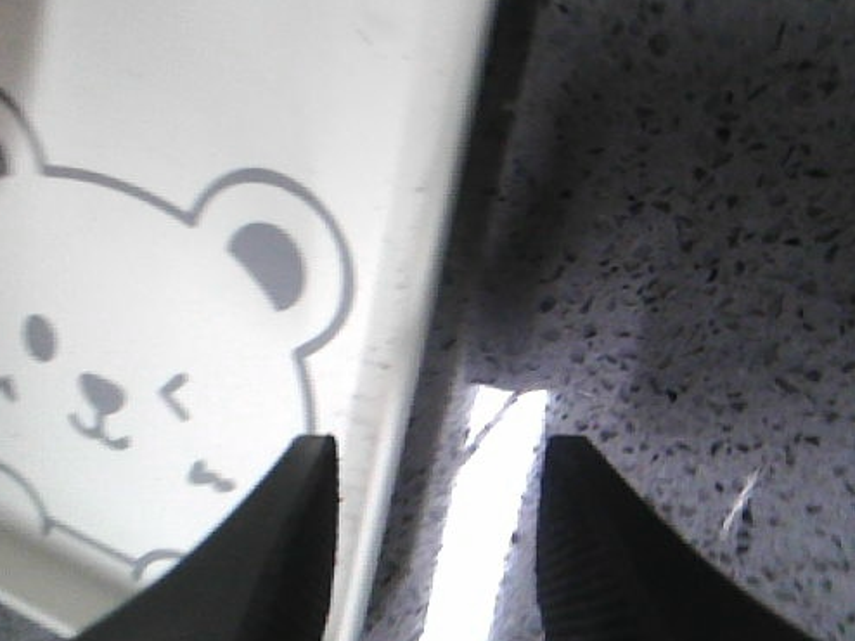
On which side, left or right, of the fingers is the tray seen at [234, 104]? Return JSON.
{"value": "left"}
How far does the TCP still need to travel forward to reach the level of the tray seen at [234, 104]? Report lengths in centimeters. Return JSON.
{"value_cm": 4.9}
